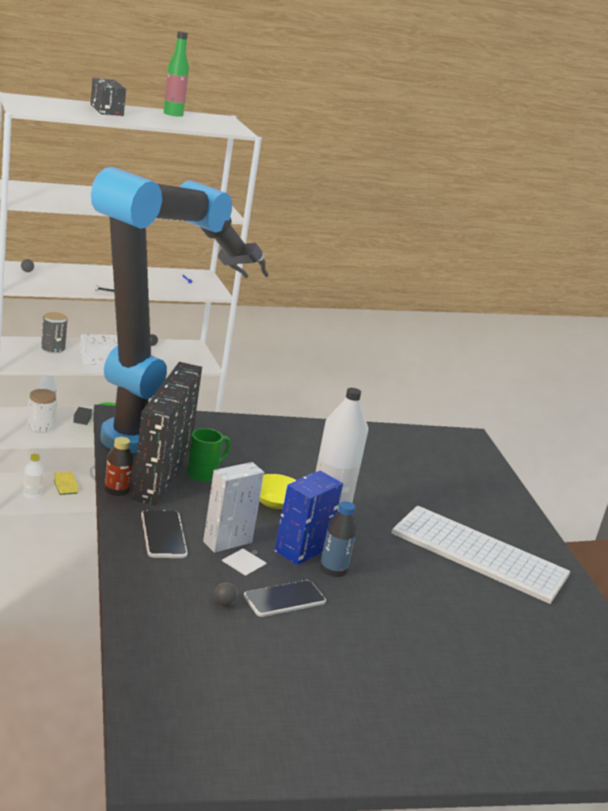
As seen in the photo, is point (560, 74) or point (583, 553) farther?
point (560, 74)

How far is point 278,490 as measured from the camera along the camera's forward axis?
2310mm

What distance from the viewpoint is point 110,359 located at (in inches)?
90.85

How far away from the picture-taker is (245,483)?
2034 mm

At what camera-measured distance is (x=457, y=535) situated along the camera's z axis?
2.253 metres

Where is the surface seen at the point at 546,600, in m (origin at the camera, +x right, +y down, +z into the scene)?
(0.486, 0.390, 2.106)

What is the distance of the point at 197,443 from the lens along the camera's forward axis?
2.271m

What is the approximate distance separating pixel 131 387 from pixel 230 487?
1.364 ft

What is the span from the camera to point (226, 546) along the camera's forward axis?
2.083m

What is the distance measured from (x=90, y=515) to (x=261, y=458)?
113.5 cm

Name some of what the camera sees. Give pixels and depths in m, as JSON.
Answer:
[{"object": "phone", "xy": [284, 598], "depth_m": 1.961}, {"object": "tile", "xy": [244, 561], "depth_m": 2.055}]

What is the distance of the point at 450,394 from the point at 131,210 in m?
2.905

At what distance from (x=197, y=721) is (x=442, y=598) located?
0.612 m

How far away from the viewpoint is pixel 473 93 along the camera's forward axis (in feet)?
17.033

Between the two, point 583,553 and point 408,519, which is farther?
point 583,553

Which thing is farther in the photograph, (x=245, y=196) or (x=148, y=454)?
(x=245, y=196)

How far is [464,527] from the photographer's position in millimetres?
2286

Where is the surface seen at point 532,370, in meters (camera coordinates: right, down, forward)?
(1.125, -0.174, 5.184)
